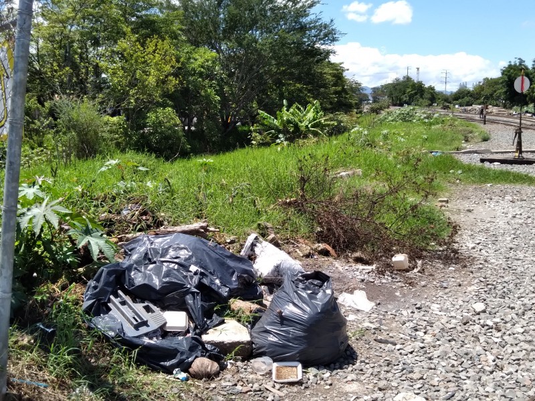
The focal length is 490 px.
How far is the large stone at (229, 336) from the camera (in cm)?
352.7
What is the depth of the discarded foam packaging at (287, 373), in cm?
339.3
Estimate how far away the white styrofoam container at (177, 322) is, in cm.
343.4
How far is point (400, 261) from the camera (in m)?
5.49
